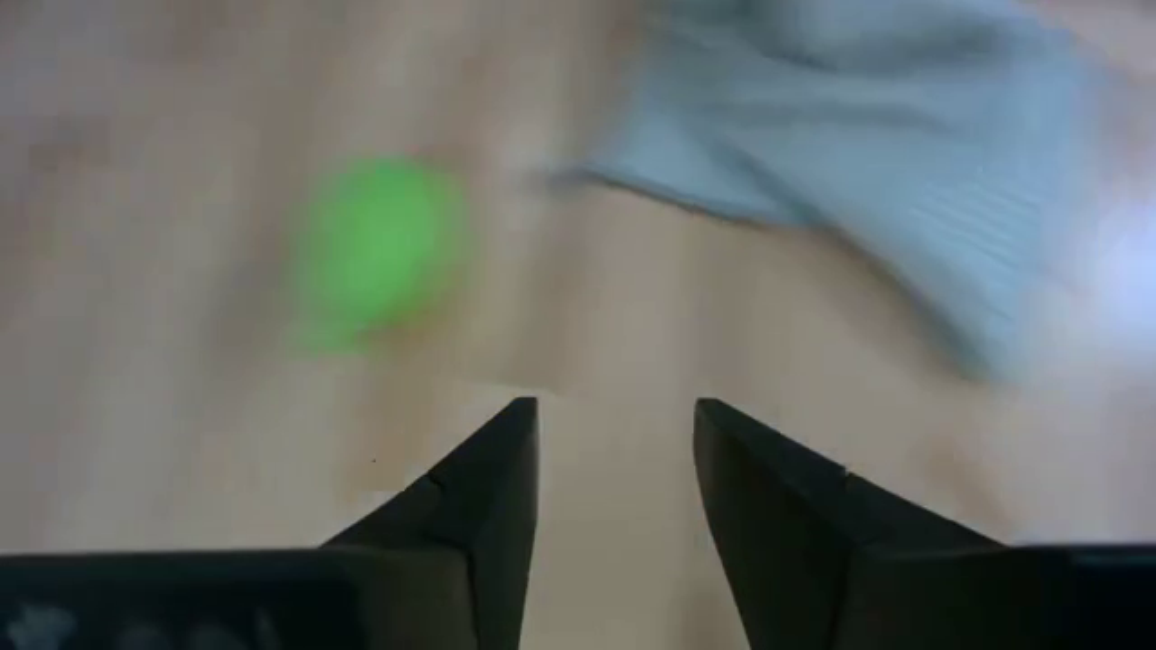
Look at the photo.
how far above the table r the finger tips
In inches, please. I'd estimate 4.7in.
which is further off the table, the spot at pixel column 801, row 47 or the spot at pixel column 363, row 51 The spot at pixel column 801, row 47 is higher.
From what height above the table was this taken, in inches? It's 9.0in up.
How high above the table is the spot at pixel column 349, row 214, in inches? Its height is 1.5in.
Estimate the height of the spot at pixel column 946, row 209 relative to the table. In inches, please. It's 0.9in up.
